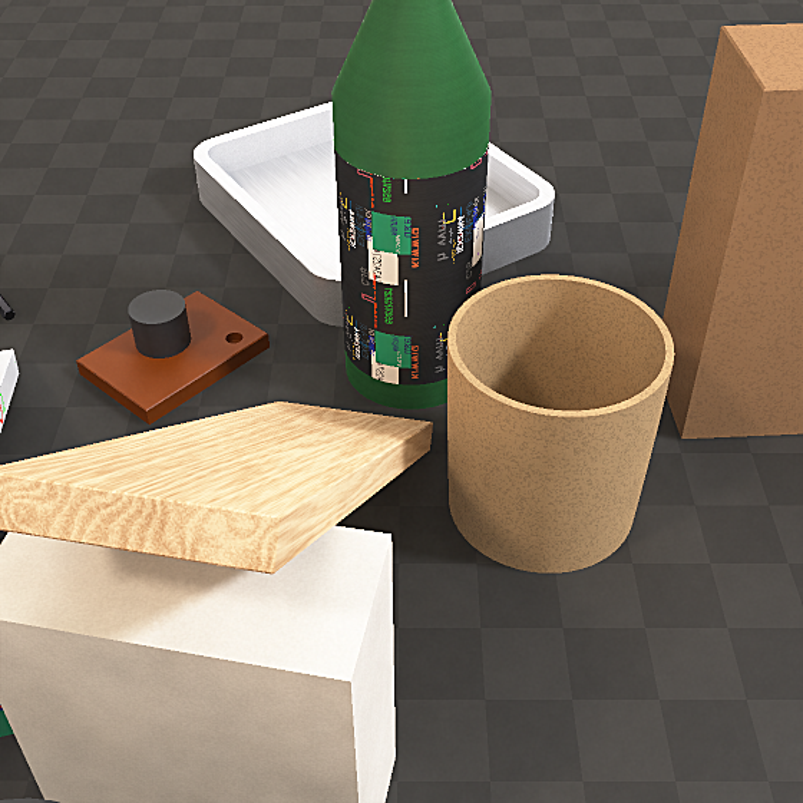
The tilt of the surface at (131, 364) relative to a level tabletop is 0°.
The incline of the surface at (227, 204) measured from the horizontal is 89°.
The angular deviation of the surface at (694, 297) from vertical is 0°.
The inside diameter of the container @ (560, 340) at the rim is 8 cm.
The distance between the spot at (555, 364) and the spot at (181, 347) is 18 cm.
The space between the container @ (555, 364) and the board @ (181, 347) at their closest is 12 cm.
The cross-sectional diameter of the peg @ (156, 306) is 3 cm.
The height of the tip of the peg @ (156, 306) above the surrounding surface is 2 cm.
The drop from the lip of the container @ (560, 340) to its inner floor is 8 cm.
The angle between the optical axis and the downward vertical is 48°.
